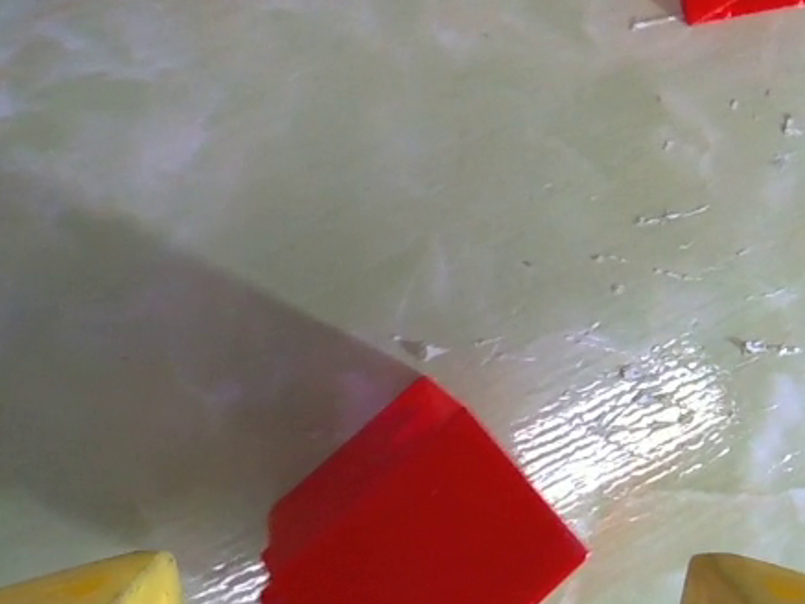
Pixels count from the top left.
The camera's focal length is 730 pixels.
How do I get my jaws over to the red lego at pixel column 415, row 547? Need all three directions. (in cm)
left: 0.2 / down: 0.9 / forward: 0.7

